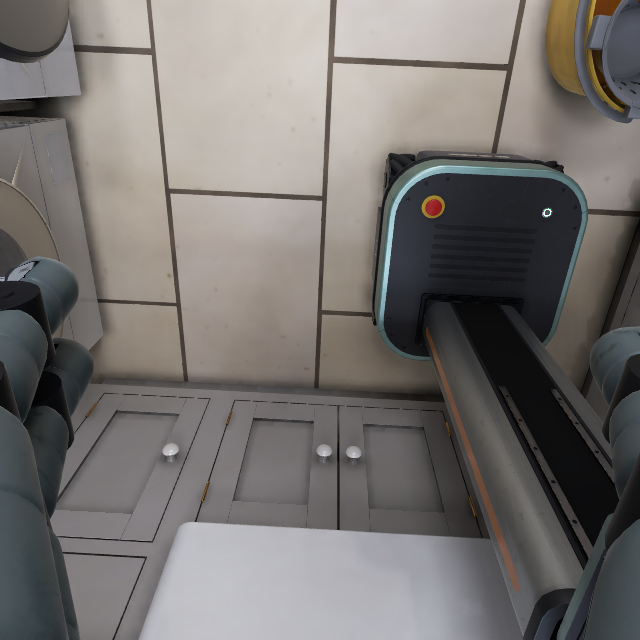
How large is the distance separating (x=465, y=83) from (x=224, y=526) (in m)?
1.091

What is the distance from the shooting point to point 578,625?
1.141 ft

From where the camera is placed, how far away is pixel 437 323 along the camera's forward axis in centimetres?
101.2

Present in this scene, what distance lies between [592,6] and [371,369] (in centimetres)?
99.8

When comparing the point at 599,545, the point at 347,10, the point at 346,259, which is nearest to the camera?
the point at 599,545

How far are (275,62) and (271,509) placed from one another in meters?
0.996

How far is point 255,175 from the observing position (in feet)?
4.060

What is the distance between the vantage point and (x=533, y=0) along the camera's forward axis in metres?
1.053

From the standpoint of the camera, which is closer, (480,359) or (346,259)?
(480,359)

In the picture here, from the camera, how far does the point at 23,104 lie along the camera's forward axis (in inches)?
44.58

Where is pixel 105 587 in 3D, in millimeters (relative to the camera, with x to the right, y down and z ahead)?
(-372, 464, 842)

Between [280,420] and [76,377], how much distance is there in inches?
46.58

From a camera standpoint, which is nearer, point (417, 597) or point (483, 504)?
point (483, 504)

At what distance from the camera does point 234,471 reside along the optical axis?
1.101 metres

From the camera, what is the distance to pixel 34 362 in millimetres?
89

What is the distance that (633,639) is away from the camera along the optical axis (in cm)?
5.3

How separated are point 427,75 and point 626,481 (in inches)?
47.72

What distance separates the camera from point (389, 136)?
1.185m

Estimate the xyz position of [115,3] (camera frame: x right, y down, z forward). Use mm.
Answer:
(-456, -705, 1081)

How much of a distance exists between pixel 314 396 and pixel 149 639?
743 millimetres

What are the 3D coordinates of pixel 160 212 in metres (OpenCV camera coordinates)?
(-0.424, -0.286, 1.288)

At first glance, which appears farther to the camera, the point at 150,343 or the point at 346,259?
the point at 150,343

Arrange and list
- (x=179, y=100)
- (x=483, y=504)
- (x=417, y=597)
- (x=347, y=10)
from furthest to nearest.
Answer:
(x=179, y=100) → (x=347, y=10) → (x=417, y=597) → (x=483, y=504)
